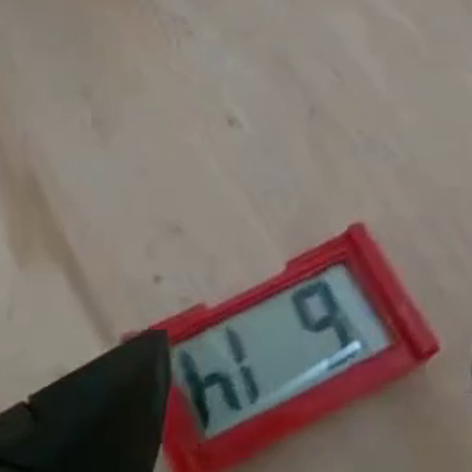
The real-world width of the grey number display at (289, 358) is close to 2.1 centimeters.
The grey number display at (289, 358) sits 12.7 centimeters from the camera.
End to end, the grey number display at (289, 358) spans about 4.5 centimeters.
